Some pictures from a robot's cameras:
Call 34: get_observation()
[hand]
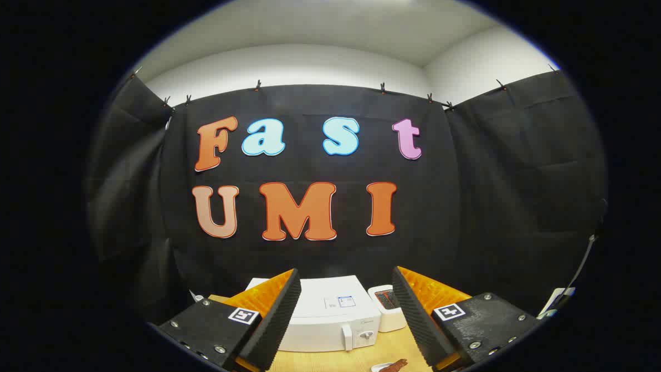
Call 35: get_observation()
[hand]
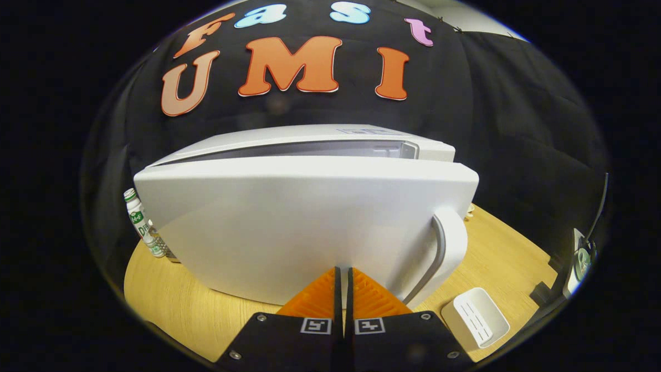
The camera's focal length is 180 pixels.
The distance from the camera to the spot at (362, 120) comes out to 633 millimeters.
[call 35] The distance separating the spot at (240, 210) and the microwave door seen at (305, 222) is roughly 49 millimeters.
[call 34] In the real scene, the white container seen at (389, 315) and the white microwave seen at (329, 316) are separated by 208 millimeters, point to point.
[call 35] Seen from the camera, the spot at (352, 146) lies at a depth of 188 millimeters.
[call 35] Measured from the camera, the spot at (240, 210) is 120 millimeters away.
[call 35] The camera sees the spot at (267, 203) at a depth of 117 millimeters.
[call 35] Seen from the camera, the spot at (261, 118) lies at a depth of 553 millimeters.
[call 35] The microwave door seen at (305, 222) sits 123 millimeters from the camera.
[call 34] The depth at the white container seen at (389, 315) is 397 millimeters.
